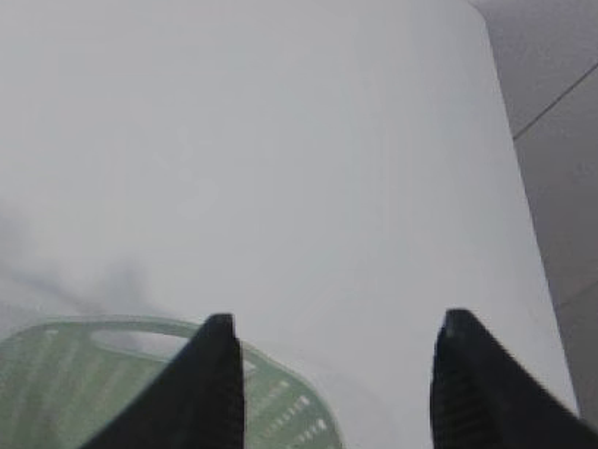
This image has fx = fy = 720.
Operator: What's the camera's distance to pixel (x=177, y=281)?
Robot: around 41.8 centimetres
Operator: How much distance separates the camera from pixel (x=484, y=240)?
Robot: around 57.9 centimetres
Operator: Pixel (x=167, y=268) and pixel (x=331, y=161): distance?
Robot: around 17.3 centimetres
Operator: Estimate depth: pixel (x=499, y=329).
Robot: around 52.6 centimetres
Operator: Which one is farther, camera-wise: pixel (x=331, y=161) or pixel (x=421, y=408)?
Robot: pixel (x=331, y=161)
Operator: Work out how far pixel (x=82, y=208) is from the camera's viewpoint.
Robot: around 41.5 centimetres
